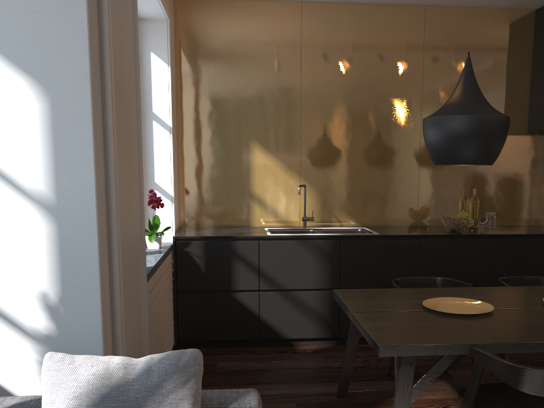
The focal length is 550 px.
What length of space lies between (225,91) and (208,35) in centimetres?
47

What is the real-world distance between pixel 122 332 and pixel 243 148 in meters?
2.84

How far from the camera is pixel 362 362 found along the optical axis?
12.9ft

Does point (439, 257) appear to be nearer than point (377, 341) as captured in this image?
No

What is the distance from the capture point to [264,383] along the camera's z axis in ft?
11.6

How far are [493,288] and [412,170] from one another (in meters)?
1.87

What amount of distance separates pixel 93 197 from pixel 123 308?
0.50 m

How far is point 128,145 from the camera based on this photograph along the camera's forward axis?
104 inches

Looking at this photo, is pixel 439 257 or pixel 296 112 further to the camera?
pixel 296 112

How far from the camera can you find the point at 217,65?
481 cm

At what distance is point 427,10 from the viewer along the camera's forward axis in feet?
16.1

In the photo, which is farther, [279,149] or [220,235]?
[279,149]

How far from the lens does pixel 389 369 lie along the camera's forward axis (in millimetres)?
3558

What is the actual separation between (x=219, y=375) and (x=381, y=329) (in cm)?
165

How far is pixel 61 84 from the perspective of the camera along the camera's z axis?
6.50 feet

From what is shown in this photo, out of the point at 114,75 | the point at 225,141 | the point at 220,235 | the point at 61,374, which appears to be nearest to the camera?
the point at 61,374

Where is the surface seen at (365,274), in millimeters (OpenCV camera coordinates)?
(728, 548, 4283)

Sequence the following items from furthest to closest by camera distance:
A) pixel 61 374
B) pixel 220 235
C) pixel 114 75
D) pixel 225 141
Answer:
pixel 225 141 > pixel 220 235 > pixel 114 75 > pixel 61 374

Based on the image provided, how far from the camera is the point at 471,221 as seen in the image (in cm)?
450

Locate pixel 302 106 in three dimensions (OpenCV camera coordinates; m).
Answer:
(0.26, -0.83, 4.88)

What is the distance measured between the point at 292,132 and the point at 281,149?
17 centimetres

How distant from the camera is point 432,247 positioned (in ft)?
14.1

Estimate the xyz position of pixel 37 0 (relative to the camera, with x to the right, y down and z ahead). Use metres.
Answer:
(-0.79, -0.68, 1.96)
